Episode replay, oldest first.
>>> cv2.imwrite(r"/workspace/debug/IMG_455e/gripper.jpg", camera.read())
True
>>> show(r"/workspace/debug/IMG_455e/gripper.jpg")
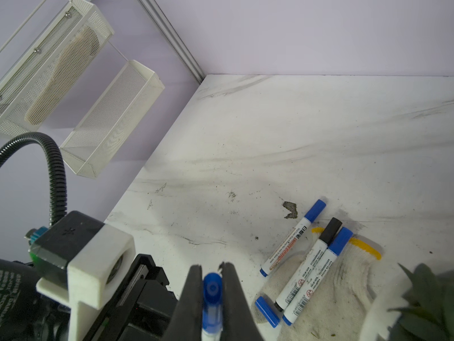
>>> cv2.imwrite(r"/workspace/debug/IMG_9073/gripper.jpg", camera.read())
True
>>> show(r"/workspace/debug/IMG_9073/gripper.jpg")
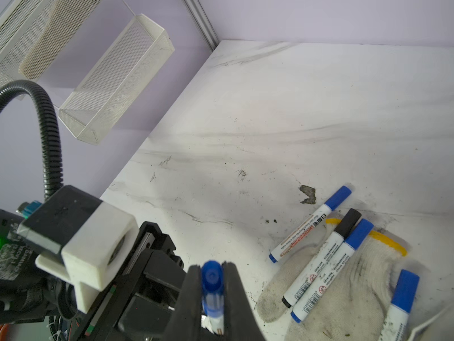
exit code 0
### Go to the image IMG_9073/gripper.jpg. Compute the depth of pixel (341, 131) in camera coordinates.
Close to 0.316 m.

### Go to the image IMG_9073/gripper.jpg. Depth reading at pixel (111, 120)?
About 0.465 m.

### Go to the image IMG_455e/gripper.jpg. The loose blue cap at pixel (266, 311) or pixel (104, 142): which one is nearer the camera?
The nearer one is the loose blue cap at pixel (266, 311).

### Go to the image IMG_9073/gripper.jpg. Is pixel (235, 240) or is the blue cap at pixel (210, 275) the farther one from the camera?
Farther: pixel (235, 240)

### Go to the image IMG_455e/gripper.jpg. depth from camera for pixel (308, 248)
It's roughly 0.290 m from the lens.

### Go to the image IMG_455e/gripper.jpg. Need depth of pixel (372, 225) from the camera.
The depth is 0.269 m.

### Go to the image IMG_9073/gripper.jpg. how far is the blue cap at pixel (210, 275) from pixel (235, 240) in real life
Estimated: 0.252 m.

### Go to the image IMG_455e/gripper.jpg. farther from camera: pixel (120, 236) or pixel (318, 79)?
Pixel (318, 79), by depth.

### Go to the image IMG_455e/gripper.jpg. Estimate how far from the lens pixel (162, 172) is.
Roughly 0.583 m from the viewpoint.

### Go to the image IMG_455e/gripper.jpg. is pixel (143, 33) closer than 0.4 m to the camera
No

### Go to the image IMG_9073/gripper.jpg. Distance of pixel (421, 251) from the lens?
I'd say 0.223 m.

